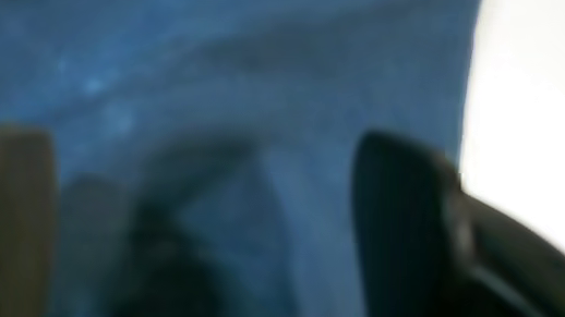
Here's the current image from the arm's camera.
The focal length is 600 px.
Which is closer to the camera if you compare the surface at <491, 291> and the surface at <183, 189>?

the surface at <491, 291>

Checking: how far is the surface at <76, 290> from my camera right now?

116 mm

Compute the norm of the vector from the surface at <144, 198> to the surface at <143, 261>.

13 mm

Estimate the camera's range to the surface at <281, 131>.

127 mm

Measure how far the surface at <183, 189> and the surface at <491, 291> are from each other.

66 mm

I need to know if the surface at <4, 34> is closer than 60 mm to the camera.

no

